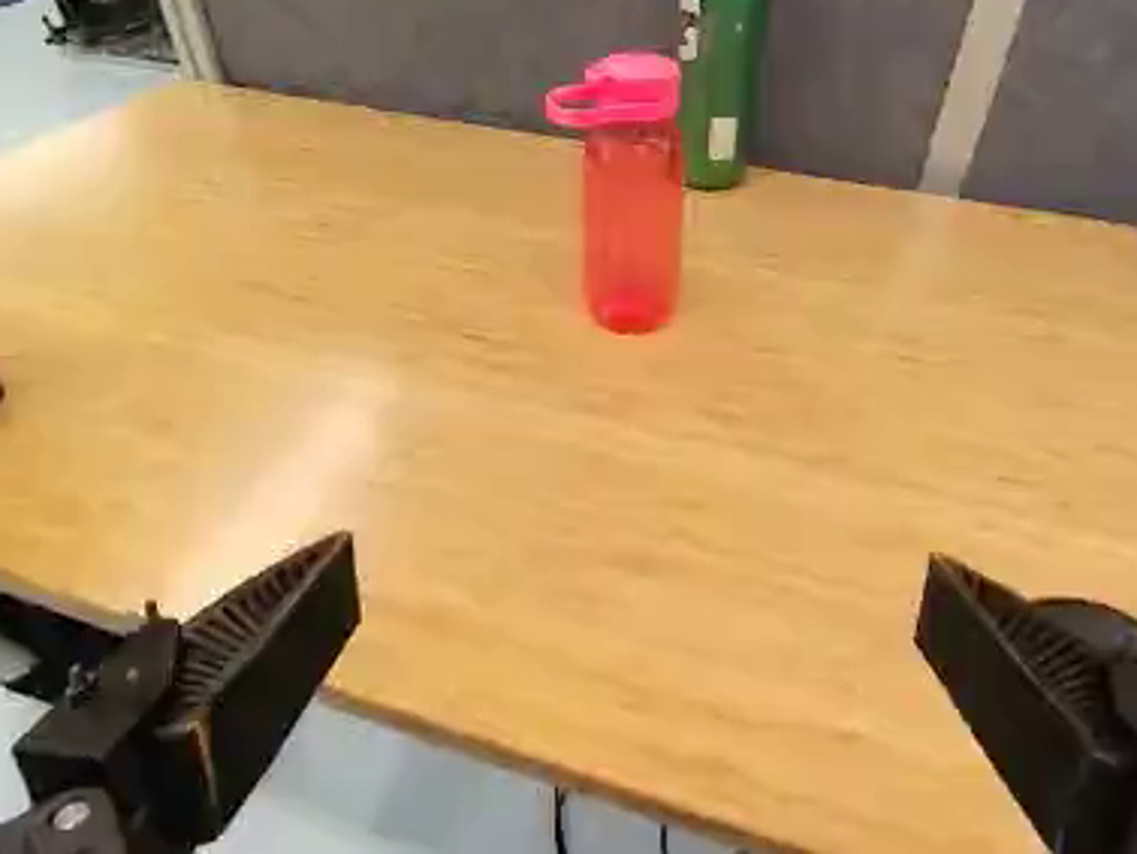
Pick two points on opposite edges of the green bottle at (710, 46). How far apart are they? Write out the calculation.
Actual size ≈ 6.9 cm
Endpoints: (681, 44), (762, 52)
Apparent size = sqrt((762 - 681)^2 + (52 - 44)^2) = 81 px
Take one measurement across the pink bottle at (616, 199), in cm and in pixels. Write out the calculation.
Actual size ≈ 17.3 cm
Endpoints: (610, 56), (623, 330)
Apparent size = sqrt((623 - 610)^2 + (330 - 56)^2) = 274 px
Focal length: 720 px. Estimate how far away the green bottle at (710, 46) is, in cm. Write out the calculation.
Depth = focal length * actual size / apparent size = 720 * 6.9 / 81 = 61.3 cm
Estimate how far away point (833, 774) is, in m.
0.289
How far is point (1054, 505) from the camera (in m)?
0.410
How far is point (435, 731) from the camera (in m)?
0.298
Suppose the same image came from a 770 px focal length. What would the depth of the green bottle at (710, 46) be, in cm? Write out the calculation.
Depth = focal length * actual size / apparent size = 770 * 6.9 / 81 = 65.6 cm
